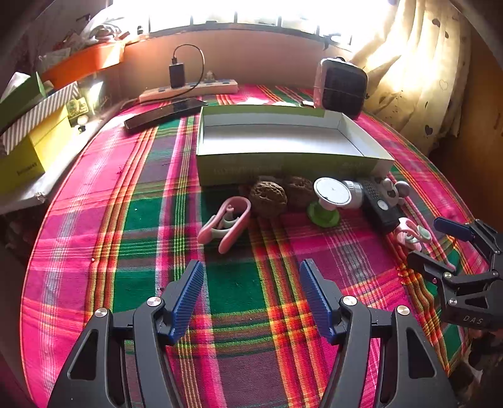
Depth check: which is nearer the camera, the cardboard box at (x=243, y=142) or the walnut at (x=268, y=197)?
The walnut is nearer the lens.
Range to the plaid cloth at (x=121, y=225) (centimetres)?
Roughly 14.8 centimetres.
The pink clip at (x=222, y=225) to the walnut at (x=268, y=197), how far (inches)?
roughly 1.6 inches
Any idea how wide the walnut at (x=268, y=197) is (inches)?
I'd say 1.2 inches.
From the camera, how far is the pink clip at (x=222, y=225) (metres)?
It's 0.143 metres away.
